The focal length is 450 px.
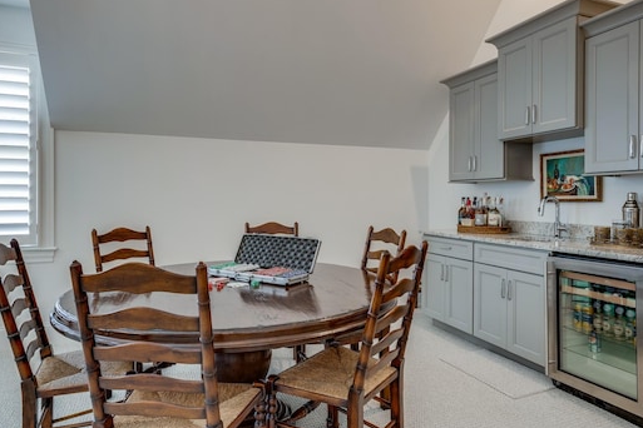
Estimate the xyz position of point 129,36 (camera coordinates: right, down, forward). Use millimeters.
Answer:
(-1289, -1192, 2975)

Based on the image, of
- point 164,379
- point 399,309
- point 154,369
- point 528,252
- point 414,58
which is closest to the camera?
point 164,379

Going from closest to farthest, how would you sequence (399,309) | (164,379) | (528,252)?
(164,379) < (399,309) < (528,252)

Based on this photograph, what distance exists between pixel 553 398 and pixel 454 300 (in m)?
1.13

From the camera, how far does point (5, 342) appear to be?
3370 mm

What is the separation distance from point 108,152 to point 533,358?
11.3 ft

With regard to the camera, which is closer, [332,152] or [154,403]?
[154,403]

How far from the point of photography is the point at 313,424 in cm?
239

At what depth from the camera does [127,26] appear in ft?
9.56

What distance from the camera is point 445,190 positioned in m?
4.61

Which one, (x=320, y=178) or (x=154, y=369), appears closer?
(x=154, y=369)

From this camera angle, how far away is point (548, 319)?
2.88 metres

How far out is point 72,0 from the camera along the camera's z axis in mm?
2675

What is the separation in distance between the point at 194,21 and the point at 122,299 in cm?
201

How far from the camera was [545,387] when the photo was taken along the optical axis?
288 centimetres

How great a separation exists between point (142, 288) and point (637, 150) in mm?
2697

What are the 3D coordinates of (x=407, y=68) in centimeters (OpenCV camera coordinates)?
(75, -128, 392)

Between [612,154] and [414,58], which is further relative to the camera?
[414,58]

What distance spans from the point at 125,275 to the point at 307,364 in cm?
96

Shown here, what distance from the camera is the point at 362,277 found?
246 centimetres

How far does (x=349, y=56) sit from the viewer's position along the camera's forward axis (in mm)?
3637

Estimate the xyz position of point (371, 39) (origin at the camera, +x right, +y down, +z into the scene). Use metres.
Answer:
(0.40, -1.40, 3.57)

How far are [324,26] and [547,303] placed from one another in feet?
8.07
